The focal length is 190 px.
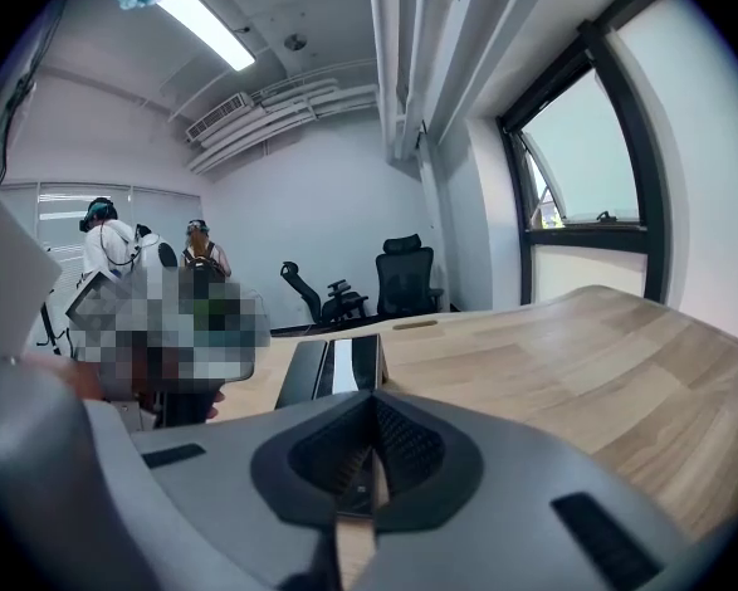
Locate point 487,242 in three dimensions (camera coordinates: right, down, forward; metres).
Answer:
(0.784, -0.357, 1.123)

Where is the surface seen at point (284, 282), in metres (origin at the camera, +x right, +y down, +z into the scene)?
(-1.120, -0.177, 2.410)

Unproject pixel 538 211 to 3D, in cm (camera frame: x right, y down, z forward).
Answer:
(112.2, -55.7, 95.2)

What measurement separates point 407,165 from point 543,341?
228.4 cm

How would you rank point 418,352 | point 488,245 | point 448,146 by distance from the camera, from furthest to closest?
point 448,146
point 488,245
point 418,352

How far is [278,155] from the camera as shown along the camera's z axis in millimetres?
2027

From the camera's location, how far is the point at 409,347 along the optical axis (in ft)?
1.218

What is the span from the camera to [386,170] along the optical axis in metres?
1.957

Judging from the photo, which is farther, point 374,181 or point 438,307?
point 374,181

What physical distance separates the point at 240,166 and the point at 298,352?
317.6 centimetres

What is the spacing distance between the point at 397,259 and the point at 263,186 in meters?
2.077

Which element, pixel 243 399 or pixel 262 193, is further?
pixel 262 193

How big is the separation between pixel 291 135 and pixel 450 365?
9.815 feet

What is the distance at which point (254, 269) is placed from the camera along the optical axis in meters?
2.413

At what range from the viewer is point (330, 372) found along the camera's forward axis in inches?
7.89

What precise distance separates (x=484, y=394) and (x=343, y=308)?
1701 mm

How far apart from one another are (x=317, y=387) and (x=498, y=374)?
0.252 meters

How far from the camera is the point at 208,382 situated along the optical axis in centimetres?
12.7

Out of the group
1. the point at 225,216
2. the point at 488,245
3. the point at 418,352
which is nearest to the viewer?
the point at 418,352

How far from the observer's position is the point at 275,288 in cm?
244.7

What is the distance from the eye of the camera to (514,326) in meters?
0.346

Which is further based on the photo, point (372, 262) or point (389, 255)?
point (372, 262)

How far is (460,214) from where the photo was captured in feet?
4.853
